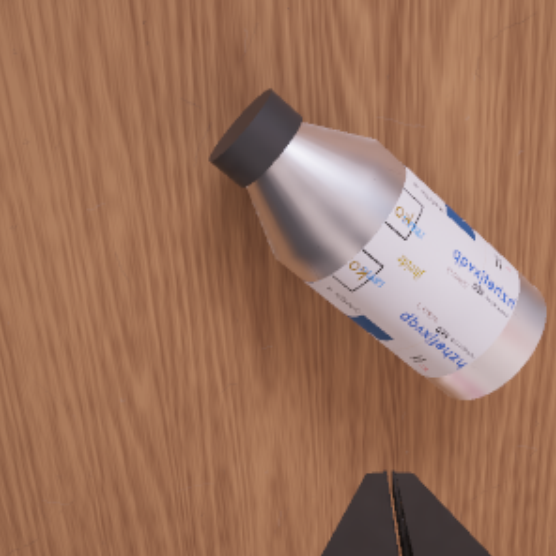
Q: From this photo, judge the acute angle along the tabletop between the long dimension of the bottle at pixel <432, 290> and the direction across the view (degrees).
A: 41
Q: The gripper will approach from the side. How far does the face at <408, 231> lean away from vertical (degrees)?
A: 61
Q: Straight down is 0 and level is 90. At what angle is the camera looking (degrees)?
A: 24
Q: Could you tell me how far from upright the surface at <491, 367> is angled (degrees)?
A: 83
